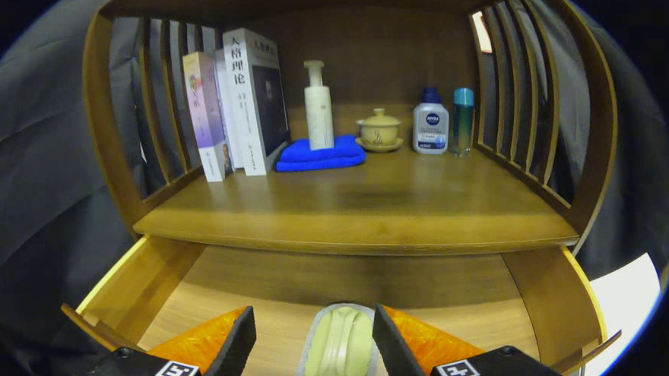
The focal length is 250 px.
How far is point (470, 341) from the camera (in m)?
0.197
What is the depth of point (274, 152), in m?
0.391
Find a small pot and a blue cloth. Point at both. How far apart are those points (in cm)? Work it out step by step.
Small pot: pixel (378, 127), depth ≈ 37.4 cm
Blue cloth: pixel (340, 156), depth ≈ 35.4 cm
Offset across the image ≈ 9.0 cm
Depth offset = 37.4 − 35.4 = 2.0 cm
Straight-line distance = √(offset across the image² + depth offset²) = √(9.0² + 2.0²) = 9.2 cm
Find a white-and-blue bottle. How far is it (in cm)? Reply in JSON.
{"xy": [432, 124], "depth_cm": 35.6}
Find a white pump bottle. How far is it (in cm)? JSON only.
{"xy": [317, 91], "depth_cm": 35.3}
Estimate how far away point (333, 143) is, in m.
0.409
